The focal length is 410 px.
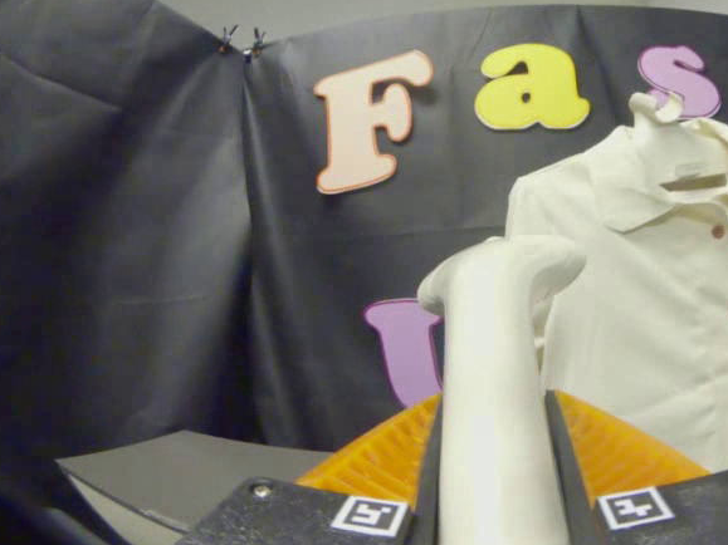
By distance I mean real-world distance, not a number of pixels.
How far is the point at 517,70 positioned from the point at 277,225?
0.633m

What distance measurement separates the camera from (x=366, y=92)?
808 mm

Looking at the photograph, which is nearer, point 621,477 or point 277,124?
point 621,477

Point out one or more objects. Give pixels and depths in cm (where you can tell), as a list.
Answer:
- garment steamer (501, 381)
- white hanger (664, 128)
- grey tabletop (193, 474)
- cream shirt (721, 318): 28.1 cm

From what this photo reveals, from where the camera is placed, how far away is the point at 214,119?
825mm

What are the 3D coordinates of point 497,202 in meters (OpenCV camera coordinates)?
(0.236, -0.143, 0.700)

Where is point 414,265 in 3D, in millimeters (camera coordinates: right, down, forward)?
(89, -14, 736)

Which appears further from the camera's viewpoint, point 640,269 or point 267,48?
point 267,48

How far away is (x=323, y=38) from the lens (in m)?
0.901

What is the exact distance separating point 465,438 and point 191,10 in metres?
2.741

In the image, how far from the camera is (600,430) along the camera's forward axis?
98 mm

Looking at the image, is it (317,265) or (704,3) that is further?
(704,3)

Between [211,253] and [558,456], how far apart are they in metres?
0.733

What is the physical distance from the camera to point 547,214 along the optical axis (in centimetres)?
36.5

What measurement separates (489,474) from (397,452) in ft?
0.091

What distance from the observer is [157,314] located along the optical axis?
2.106ft

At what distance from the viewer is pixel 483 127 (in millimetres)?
733

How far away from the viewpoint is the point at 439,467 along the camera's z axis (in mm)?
98
